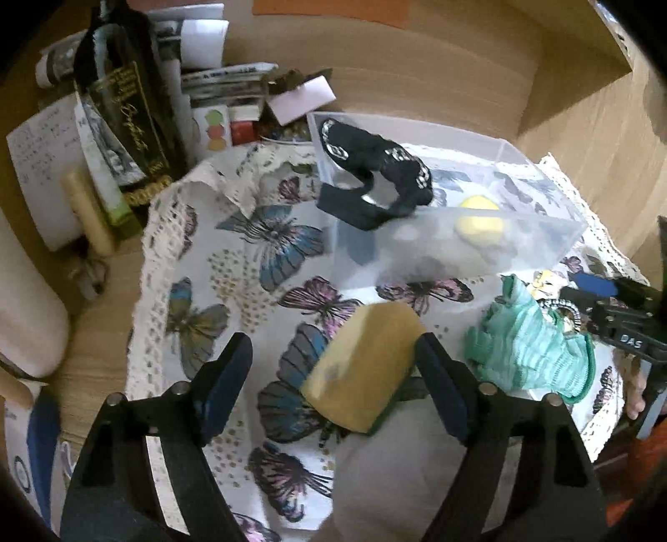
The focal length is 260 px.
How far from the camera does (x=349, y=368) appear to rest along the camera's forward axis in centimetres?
9.7

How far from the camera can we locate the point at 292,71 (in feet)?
0.745

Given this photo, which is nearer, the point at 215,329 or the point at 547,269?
the point at 215,329

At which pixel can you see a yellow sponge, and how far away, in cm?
(367,367), 9.9 cm

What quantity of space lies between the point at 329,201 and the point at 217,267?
0.112 m

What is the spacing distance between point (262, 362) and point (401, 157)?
132 millimetres

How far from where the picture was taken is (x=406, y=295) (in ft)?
0.578

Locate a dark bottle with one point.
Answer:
[125, 95]

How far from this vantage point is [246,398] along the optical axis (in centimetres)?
11.5

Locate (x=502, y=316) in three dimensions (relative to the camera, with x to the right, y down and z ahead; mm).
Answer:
(111, 31, 140)

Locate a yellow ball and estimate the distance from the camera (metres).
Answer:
[480, 220], 0.133 metres

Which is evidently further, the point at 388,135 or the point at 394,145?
the point at 388,135

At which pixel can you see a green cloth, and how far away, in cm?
(530, 346), 12.6 cm

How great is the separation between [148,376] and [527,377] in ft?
0.754

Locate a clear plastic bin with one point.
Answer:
(417, 245)

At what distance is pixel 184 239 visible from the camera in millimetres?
184

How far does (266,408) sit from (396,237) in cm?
11.6

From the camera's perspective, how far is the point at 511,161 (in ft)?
0.805

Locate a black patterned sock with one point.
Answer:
[375,174]

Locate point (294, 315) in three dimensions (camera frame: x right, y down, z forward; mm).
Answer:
(-23, 29, 156)

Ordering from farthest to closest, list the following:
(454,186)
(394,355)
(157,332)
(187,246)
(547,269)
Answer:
(454,186), (547,269), (187,246), (157,332), (394,355)

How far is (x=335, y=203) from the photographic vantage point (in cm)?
10.2

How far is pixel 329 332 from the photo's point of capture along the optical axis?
15.1cm
